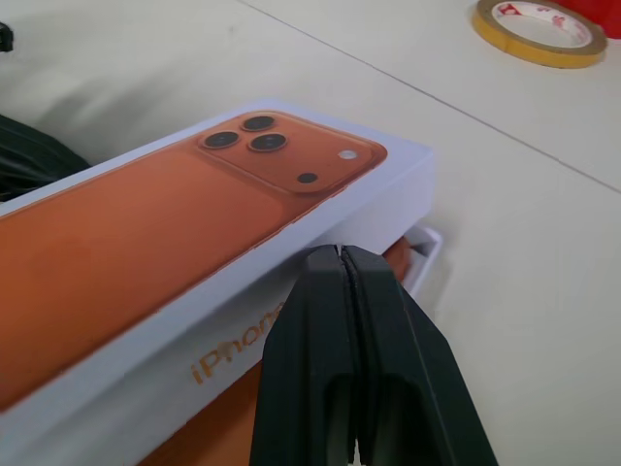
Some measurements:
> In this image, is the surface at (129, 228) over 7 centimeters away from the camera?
Yes
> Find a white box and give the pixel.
(427, 254)
